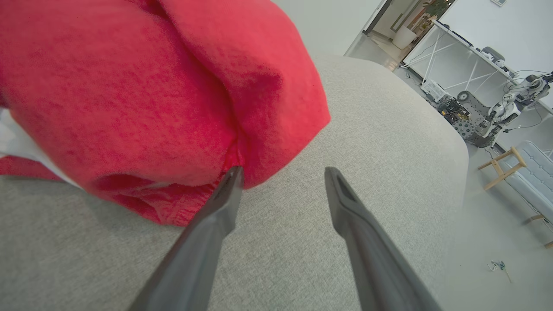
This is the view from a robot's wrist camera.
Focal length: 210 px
From the lens, the surface at (x=479, y=27) is about 247.4 cm away.
From the lens, the surface at (x=191, y=30) is about 7.7 cm away.
From the lens, the surface at (x=165, y=117) is about 8.8 cm away.
From the lens, the surface at (x=40, y=188) is about 12.6 cm away.
From the lens, the surface at (x=60, y=157) is about 7.7 cm away.
From the lens, the surface at (x=87, y=222) is about 12.4 cm away.
The depth of the surface at (x=323, y=144) is 26.0 cm.
